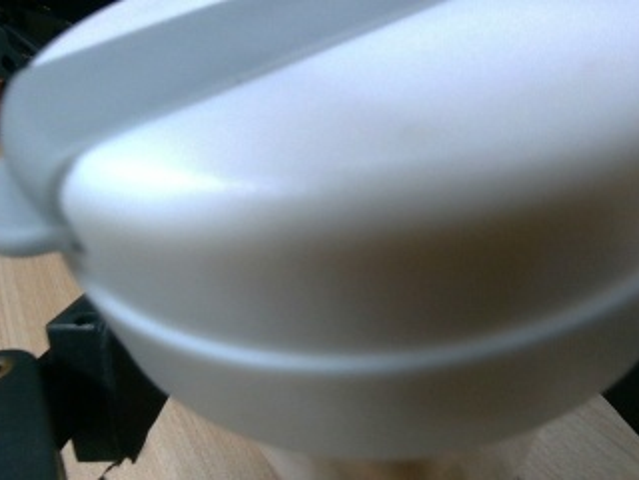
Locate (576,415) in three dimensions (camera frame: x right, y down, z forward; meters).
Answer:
(0.073, 0.050, 0.121)

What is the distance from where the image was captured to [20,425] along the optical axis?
52 mm

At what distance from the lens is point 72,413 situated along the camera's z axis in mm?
66

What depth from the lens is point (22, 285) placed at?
0.661 feet

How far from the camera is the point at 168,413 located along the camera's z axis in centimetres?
14.3

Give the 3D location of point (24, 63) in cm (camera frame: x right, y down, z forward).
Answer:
(-18.0, -10.8, 26.9)

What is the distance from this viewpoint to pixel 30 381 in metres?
0.059

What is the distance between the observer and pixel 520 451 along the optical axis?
11.6 cm

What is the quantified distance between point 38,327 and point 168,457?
9.0 cm

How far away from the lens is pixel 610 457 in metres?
0.112

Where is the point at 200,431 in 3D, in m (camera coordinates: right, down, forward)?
(-0.037, 0.060, 0.136)

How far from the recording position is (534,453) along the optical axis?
4.56 inches

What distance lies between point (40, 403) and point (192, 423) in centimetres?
9.2

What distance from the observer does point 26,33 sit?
29.1cm
